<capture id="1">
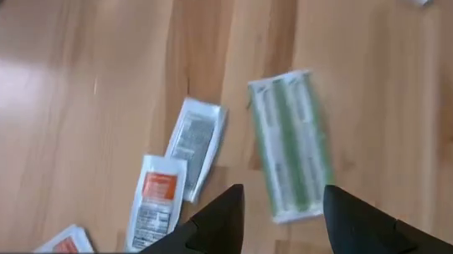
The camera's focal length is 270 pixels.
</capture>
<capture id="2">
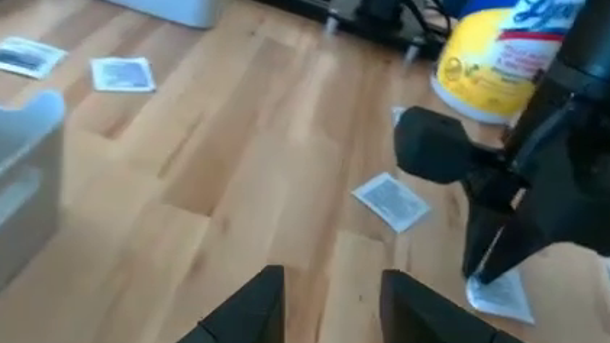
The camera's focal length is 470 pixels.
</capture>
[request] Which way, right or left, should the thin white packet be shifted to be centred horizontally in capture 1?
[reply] Right.
